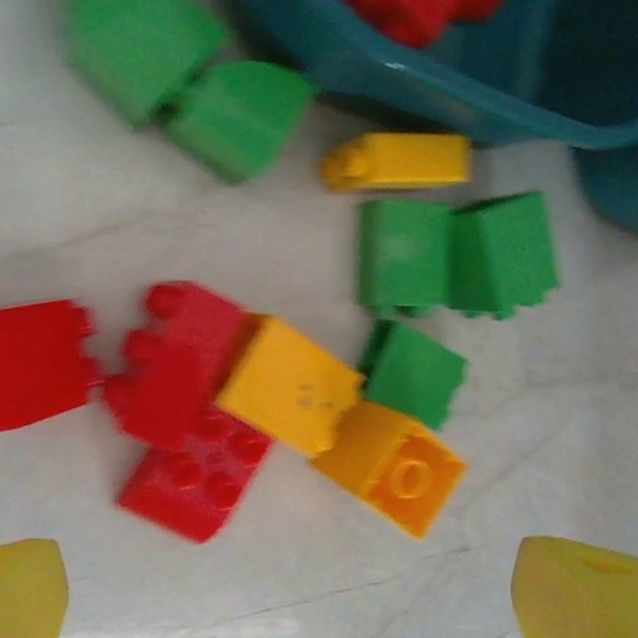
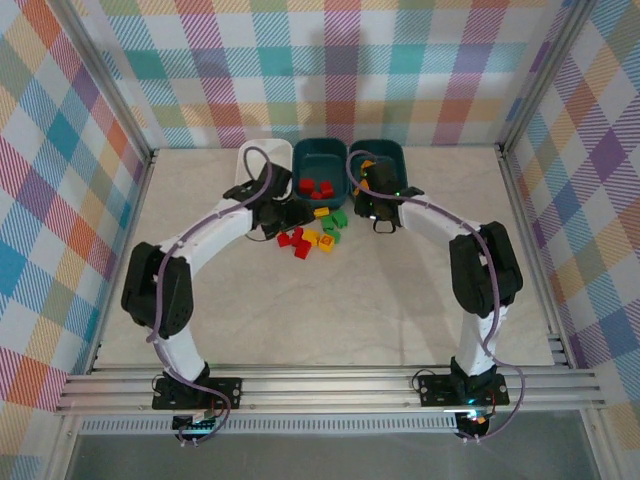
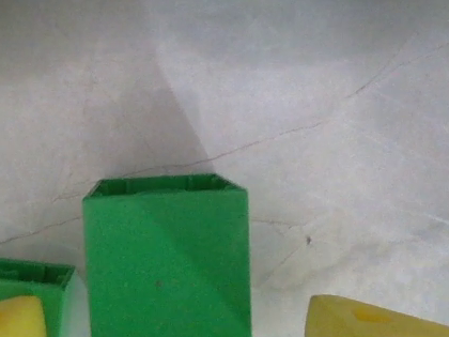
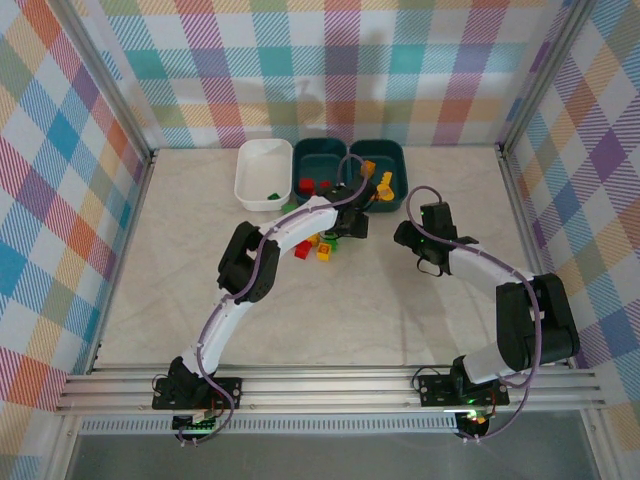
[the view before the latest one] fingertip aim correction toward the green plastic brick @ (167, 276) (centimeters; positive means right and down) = -0.2, -1.6
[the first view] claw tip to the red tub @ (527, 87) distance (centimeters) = 22.7
